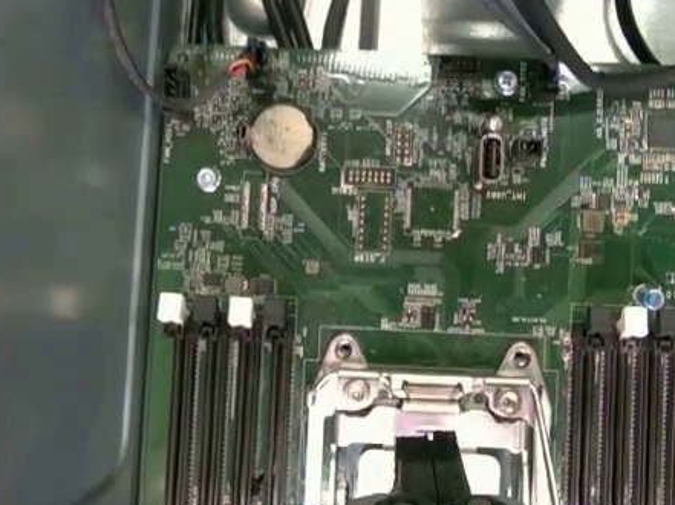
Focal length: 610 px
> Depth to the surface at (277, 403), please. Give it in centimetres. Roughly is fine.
~19cm
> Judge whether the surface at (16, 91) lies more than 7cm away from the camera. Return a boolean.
true
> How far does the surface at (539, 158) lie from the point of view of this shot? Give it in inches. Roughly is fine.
~7in
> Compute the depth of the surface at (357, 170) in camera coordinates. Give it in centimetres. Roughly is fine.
~19cm
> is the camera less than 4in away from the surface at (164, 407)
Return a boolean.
false
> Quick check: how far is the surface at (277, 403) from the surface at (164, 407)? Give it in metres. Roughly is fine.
~0.04m
